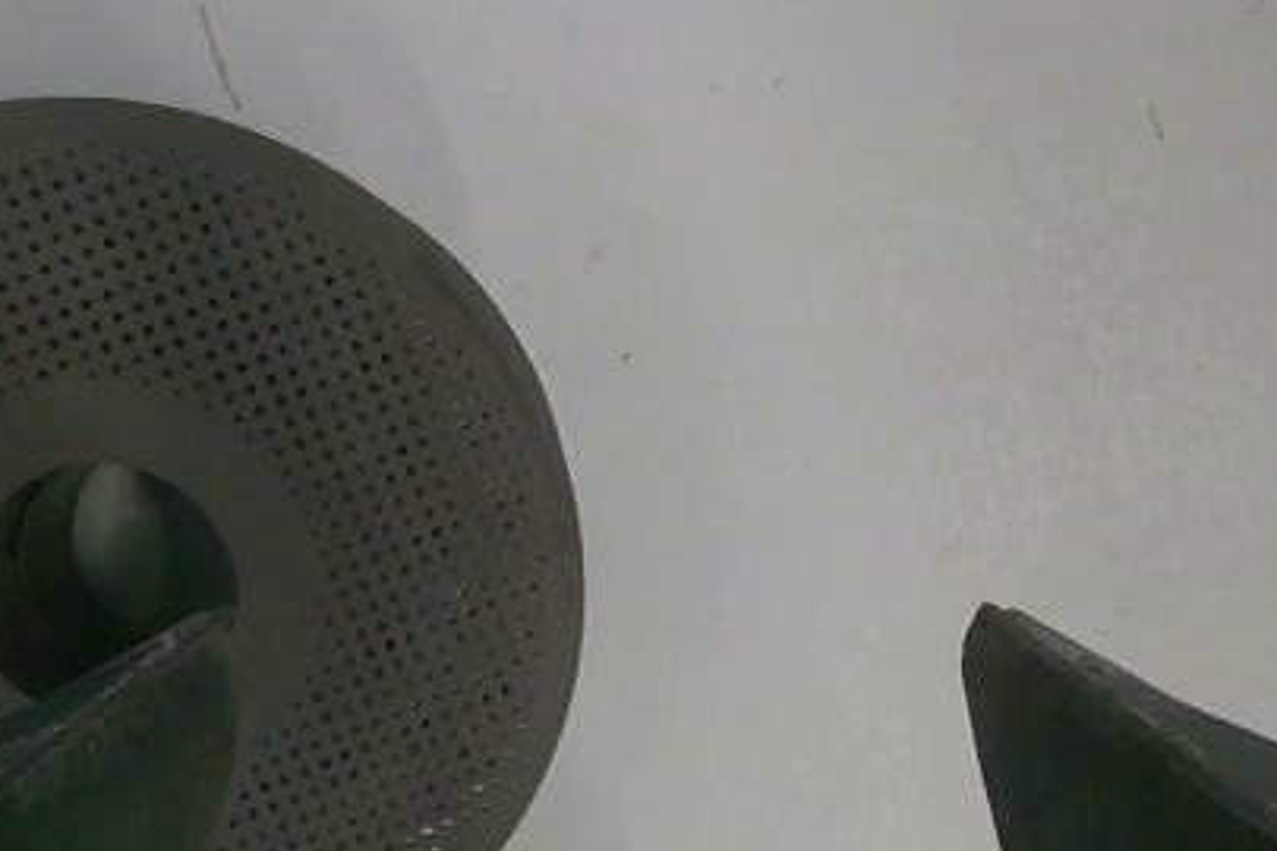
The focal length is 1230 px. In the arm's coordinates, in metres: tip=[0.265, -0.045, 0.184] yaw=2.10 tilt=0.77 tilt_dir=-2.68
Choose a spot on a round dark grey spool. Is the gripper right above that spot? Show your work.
Round dark grey spool: at (1, 294)
Spot straight below the gripper: (579, 496)
Gap right in the image ~ -0.111 m
Gap up in the image ~ 0.042 m
Image right, in the arm's axes = (cos(yaw), sin(yaw)) = (cos(2.10), sin(2.10)) = (-0.505, 0.863)
Image up, in the arm's axes = (-sin(yaw), cos(yaw)) = (-0.863, -0.505)
Move = gap right * image right + gap up * image up = -0.111 * (-0.505, 0.863) + 0.042 * (-0.863, -0.505) = (0.020, -0.117) m
New position = tip + move = (0.265, -0.045) + (0.020, -0.117) = (0.285, -0.162) m
Distance to move = sqrt(0.020**2 + (-0.117)**2) = 0.119 m
Lined up (within 0.02 m)? 0.119 >= 0.02, so no
